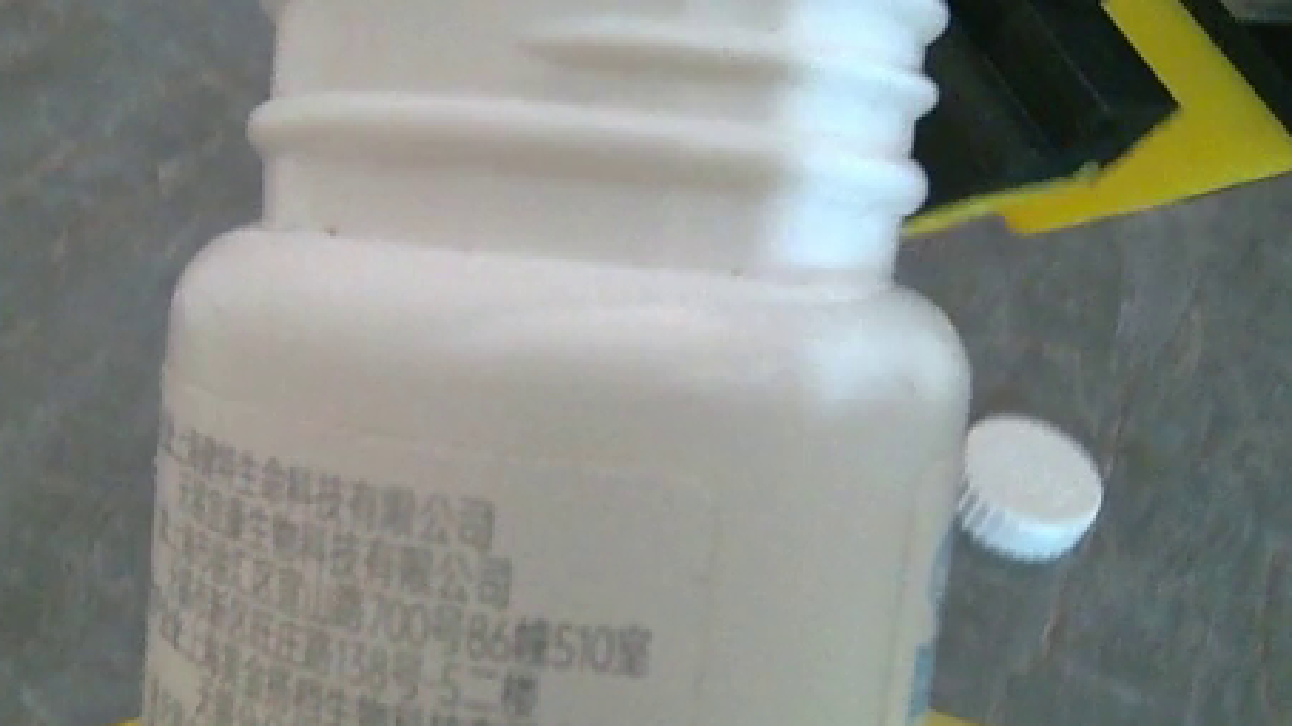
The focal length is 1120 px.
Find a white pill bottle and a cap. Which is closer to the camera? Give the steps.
White pill bottle: at (564, 414), depth ~ 5.0 cm
Cap: at (1031, 499), depth ~ 31.9 cm
Depths: 5.0 < 31.9
Answer: white pill bottle
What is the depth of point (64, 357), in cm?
35.3
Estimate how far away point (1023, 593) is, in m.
0.314
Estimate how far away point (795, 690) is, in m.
0.053
